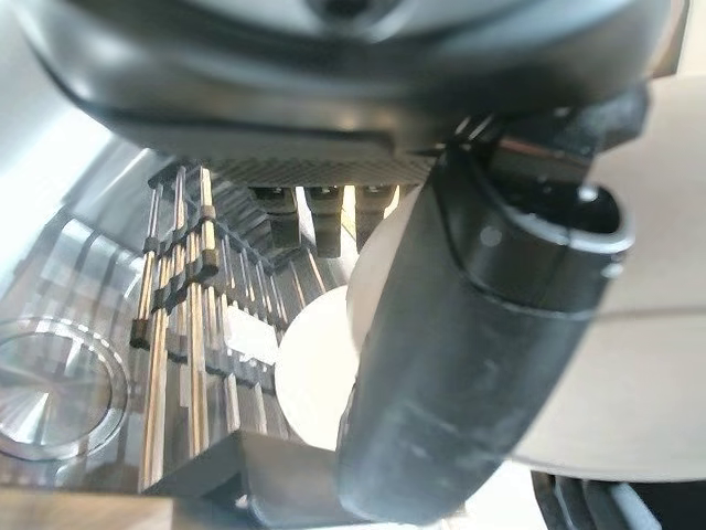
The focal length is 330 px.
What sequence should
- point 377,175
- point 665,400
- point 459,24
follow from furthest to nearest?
1. point 665,400
2. point 377,175
3. point 459,24

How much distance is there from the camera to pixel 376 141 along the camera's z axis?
0.060 metres

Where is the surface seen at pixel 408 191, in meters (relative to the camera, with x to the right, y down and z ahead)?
(0.011, -0.025, 0.094)

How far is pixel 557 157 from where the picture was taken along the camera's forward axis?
5.3 cm

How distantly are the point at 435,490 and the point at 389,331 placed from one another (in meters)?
0.042

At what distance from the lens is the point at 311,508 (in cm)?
12.7

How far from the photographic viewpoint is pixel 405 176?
0.240 ft

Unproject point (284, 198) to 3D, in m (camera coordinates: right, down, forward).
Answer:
(-0.030, -0.029, 0.120)

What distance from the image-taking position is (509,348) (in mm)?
55

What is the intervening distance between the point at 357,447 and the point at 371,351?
1.10 inches

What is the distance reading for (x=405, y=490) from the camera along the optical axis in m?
0.084

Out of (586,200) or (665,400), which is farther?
(665,400)

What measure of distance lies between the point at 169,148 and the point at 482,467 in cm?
9.0

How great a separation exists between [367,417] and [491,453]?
0.028m

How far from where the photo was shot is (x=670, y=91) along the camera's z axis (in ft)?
0.237

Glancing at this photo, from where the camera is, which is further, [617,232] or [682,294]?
[682,294]

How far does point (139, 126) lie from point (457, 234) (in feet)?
0.184

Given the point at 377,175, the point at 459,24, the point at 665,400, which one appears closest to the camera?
the point at 459,24

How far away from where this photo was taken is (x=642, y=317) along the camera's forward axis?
0.322 ft

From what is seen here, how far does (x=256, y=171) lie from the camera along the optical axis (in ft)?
0.248

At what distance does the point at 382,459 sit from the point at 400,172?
0.219 feet

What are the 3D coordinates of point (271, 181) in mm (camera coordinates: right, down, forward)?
(-23, -24, 81)

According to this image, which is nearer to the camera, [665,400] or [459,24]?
[459,24]
